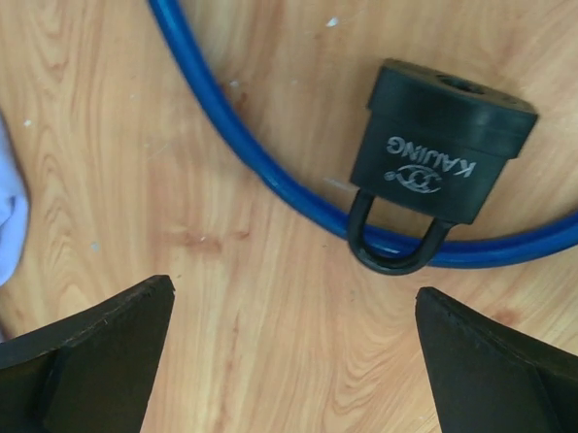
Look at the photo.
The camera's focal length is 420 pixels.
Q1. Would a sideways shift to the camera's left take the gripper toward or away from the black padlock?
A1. Away from

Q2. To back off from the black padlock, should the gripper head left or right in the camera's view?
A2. Left

